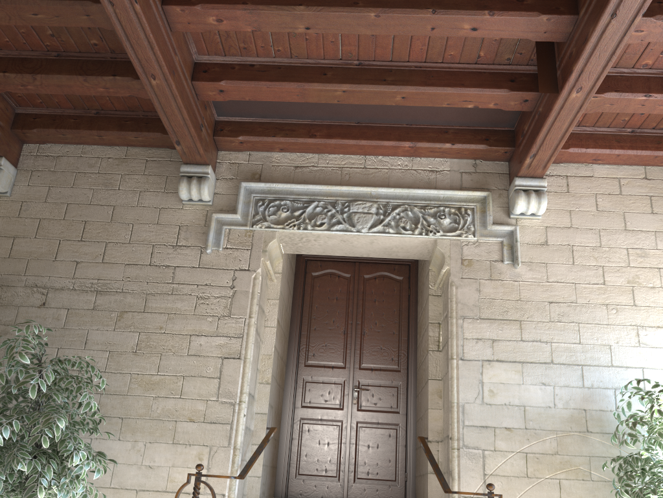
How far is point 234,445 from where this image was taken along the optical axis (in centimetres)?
348

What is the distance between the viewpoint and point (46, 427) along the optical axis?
276 centimetres

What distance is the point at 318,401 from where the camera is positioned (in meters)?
4.73

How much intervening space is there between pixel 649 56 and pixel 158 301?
10.9ft

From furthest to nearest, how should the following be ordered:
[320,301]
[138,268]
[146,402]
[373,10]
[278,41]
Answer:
[320,301] → [138,268] → [146,402] → [278,41] → [373,10]

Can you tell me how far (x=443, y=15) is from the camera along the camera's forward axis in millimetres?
2876

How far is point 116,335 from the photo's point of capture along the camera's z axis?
3.74 meters

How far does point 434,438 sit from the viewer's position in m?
3.82

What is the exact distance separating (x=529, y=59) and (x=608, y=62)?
643 mm

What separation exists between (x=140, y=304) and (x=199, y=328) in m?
0.45

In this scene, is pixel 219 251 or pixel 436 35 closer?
pixel 436 35

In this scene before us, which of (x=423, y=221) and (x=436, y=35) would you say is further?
(x=423, y=221)

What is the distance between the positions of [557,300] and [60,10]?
3.36 meters

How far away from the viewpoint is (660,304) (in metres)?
3.69

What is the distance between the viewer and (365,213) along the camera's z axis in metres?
3.95

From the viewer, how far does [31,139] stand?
4210 millimetres

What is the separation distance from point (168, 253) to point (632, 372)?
10.1 feet

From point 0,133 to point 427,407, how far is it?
3523 mm

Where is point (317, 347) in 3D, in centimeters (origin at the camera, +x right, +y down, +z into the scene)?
(-12, 61, 489)

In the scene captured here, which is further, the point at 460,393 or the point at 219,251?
the point at 219,251

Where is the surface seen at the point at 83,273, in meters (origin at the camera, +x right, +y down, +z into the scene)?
(-1.68, -0.02, 3.90)

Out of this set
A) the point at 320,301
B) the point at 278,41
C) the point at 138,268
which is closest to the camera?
the point at 278,41

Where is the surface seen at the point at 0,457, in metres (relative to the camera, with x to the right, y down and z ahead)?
(-1.57, 0.86, 2.72)
